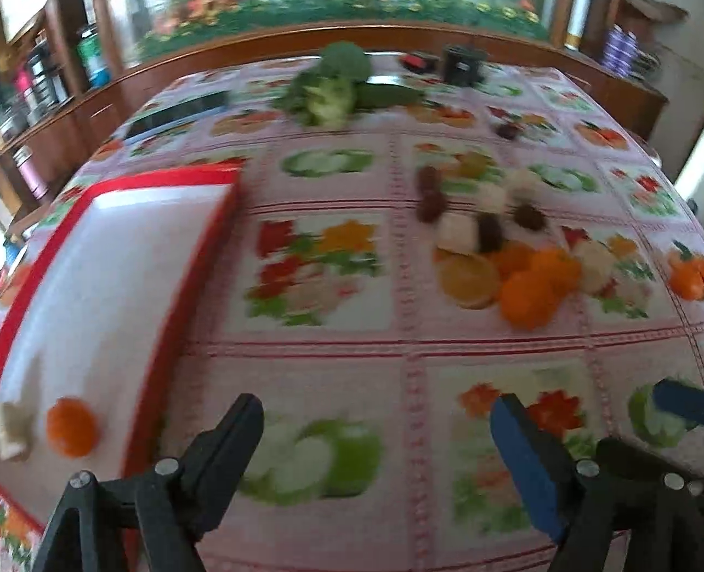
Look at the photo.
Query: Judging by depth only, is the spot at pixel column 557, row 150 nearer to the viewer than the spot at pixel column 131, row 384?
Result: No
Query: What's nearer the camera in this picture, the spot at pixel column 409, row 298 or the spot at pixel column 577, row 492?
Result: The spot at pixel column 577, row 492
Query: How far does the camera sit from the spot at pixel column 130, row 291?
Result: 8.4 in
